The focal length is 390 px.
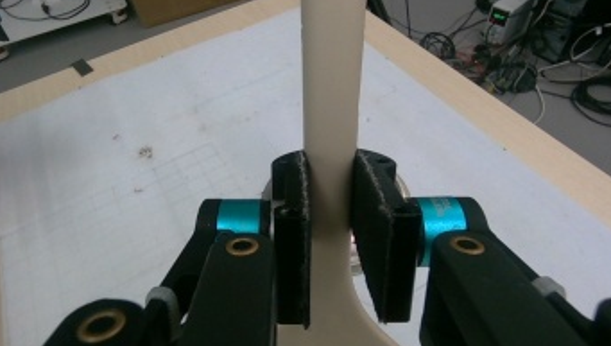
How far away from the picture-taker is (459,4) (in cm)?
183.5

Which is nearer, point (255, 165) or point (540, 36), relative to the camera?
point (255, 165)

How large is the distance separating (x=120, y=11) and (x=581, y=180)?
2.060m

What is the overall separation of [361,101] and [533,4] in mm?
1425

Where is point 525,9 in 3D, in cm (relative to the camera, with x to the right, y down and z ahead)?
(84.4, -62.6, 151.3)

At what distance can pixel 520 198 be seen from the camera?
383 millimetres

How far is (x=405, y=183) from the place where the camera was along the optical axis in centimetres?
40.0

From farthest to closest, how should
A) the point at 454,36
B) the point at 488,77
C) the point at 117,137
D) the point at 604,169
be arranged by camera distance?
the point at 454,36 → the point at 488,77 → the point at 604,169 → the point at 117,137

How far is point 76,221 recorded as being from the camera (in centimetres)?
39.4

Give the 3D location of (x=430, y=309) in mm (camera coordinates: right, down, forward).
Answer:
(23, 25, 72)

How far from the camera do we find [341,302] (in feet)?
0.383

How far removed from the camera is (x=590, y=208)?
0.382 meters

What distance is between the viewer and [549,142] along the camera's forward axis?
0.443 meters

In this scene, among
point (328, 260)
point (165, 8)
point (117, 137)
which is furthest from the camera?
point (165, 8)

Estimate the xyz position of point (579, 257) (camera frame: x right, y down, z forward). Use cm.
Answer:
(23.6, 7.3, 34.3)

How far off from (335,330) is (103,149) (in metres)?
0.426

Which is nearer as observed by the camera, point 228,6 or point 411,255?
point 411,255

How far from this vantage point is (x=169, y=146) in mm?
454

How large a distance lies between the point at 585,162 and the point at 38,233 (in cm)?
57.7

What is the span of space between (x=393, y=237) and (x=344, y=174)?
2.9 centimetres

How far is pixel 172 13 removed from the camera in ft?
6.212

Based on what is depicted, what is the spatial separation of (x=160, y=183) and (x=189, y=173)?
33 millimetres

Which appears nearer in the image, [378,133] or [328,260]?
[328,260]
